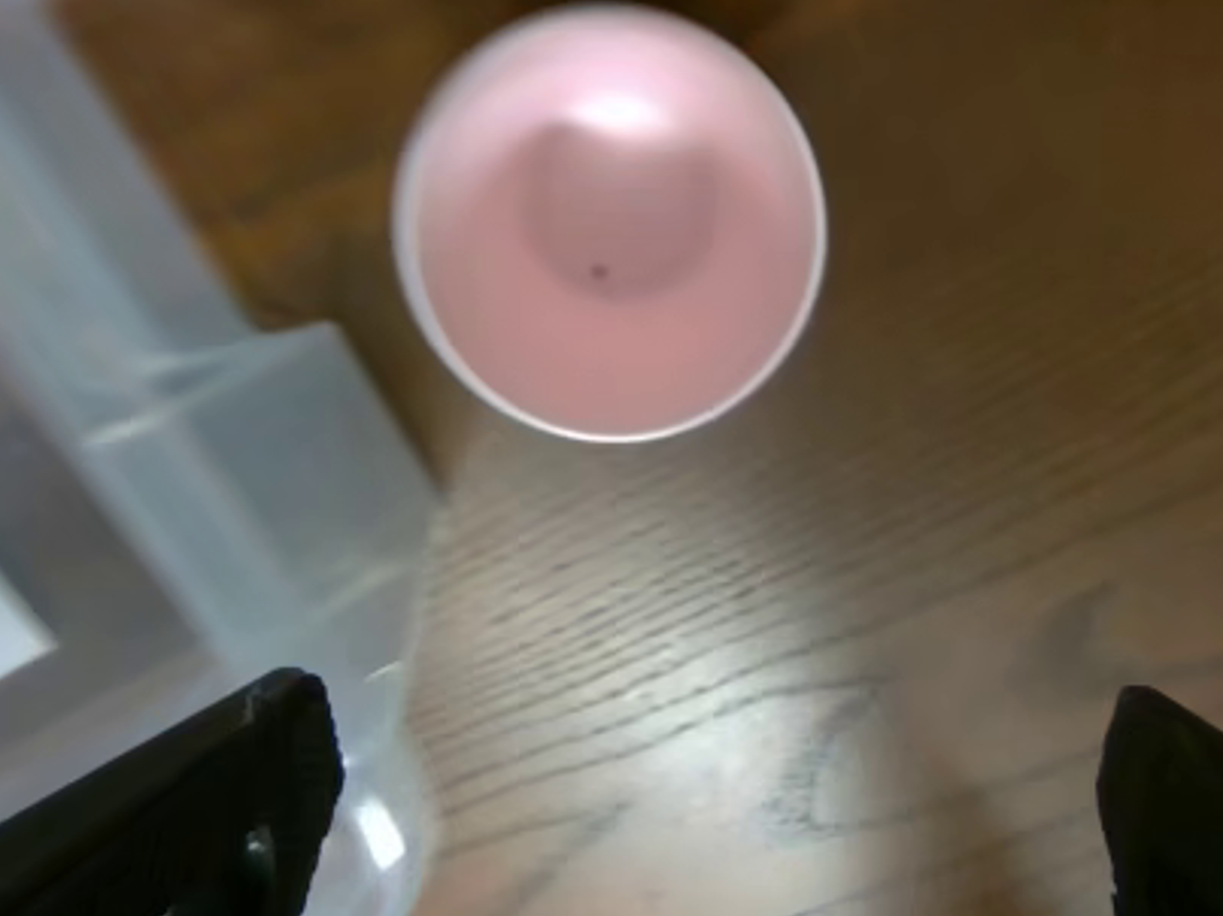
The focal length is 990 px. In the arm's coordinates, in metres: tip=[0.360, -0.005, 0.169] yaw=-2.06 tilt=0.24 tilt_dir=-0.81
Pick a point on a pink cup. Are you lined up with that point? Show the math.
Pink cup: at (608, 180)
Spot straight below the gripper: (658, 399)
Error right in the image ≈ -0.013 m
Error up in the image ≈ 0.058 m
Image right, in the arm's axes = (cos(yaw), sin(yaw)) = (cos(-2.06), sin(-2.06)) = (-0.470, -0.883)
Image up, in the arm's axes = (-sin(yaw), cos(yaw)) = (0.883, -0.470)
Move = error right · image right + error up · image up = -0.013 · (-0.470, -0.883) + 0.058 · (0.883, -0.470) = (0.057, -0.016) m
New position = tip + move = (0.360, -0.005) + (0.057, -0.016) = (0.417, -0.021) m
Length of the move = √(0.057² + (-0.016)²) = 0.059 m
Lined up (within 0.02 m)? 0.059 ≥ 0.02, so no
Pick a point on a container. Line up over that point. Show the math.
Container: at (89, 501)
Spot straight below the gripper: (658, 399)
Error right in the image ≈ -0.155 m
Error up in the image ≈ -0.027 m
Image right, in the arm's axes = (cos(yaw), sin(yaw)) = (cos(-2.06), sin(-2.06)) = (-0.470, -0.883)
Image up, in the arm's axes = (-sin(yaw), cos(yaw)) = (0.883, -0.470)
Move = error right · image right + error up · image up = -0.155 · (-0.470, -0.883) + (-0.027) · (0.883, -0.470) = (0.049, 0.150) m
New position = tip + move = (0.360, -0.005) + (0.049, 0.150) = (0.409, 0.145) m
Length of the move = √(0.049² + 0.150²) = 0.158 m
Already lined up (within 0.02 m)? 0.158 ≥ 0.02, so no
